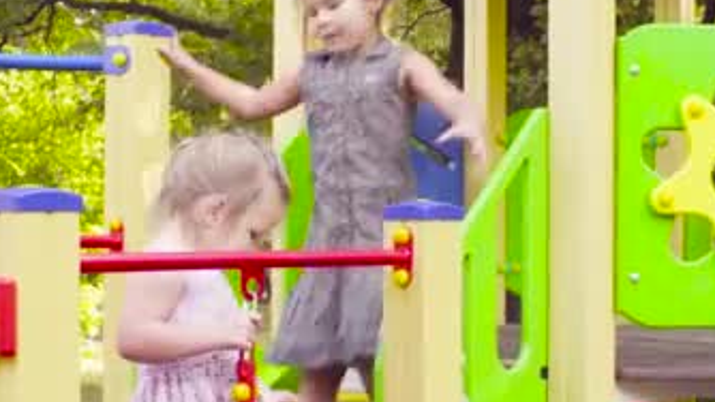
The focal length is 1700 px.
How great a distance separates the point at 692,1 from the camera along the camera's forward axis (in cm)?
527

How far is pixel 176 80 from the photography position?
37.5ft

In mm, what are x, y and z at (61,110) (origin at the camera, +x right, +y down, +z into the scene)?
(-2424, -744, 14125)

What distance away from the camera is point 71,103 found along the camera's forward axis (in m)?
14.5

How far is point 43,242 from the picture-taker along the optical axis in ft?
7.16

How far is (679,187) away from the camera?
332 centimetres

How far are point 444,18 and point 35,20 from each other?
288 centimetres

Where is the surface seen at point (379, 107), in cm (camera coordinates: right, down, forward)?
(5, -20, 367)

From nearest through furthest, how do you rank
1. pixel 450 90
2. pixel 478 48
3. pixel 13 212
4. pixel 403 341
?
pixel 13 212 < pixel 403 341 < pixel 450 90 < pixel 478 48

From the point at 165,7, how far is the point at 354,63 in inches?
325

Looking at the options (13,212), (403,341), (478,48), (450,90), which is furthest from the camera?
(478,48)

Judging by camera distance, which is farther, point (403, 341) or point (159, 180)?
point (159, 180)

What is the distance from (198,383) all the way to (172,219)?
30 cm

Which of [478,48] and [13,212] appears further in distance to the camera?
[478,48]

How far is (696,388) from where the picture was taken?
350 centimetres

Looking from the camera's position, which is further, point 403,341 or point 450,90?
point 450,90

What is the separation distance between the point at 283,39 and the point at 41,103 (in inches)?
435

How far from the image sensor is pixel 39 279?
218 centimetres

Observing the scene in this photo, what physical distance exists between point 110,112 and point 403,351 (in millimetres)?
1429

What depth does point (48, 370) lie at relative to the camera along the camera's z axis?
2.20 m

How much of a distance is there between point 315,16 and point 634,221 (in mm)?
864

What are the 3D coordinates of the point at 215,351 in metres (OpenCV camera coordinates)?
(-0.25, 0.27, 3.01)

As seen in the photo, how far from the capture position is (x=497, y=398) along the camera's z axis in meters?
3.24
